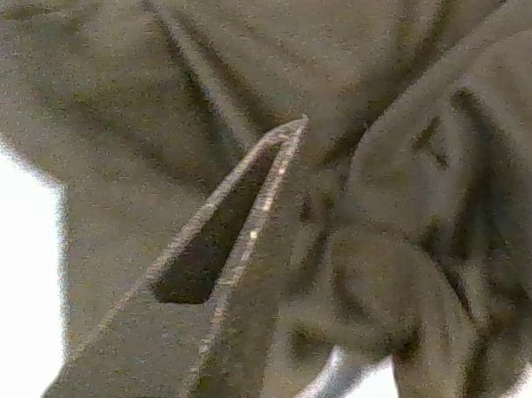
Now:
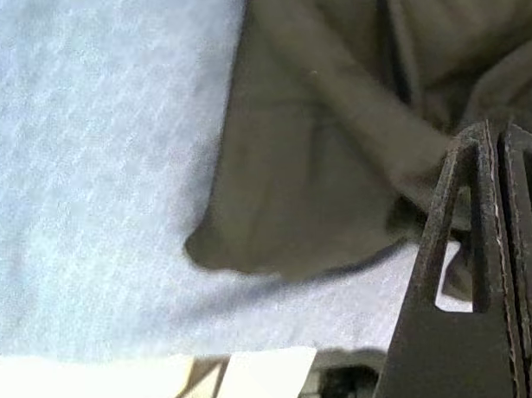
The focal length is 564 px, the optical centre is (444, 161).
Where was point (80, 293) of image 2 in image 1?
out of view
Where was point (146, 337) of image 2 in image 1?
out of view
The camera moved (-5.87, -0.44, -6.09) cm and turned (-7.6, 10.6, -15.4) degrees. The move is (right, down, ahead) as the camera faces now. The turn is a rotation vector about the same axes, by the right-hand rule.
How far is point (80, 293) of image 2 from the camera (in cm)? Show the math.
Match in image 1: out of view, so can't triangulate
Depth ≈ 22.2 cm
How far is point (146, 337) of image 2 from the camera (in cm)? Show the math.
Match in image 1: out of view, so can't triangulate
Depth ≈ 24.0 cm
